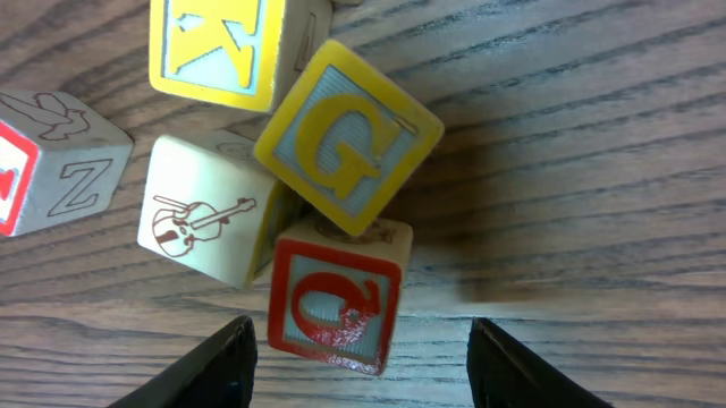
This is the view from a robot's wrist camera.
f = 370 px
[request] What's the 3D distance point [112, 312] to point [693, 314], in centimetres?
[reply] Roughly 19.0 centimetres.
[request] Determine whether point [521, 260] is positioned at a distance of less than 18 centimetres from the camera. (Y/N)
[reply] Y
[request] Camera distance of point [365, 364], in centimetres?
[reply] Estimated at 8.6 centimetres.
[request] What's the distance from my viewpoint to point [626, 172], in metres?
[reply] Depth: 0.095 metres.
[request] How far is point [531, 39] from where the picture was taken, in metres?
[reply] About 0.092 metres.
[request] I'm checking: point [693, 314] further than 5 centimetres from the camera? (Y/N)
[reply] Y
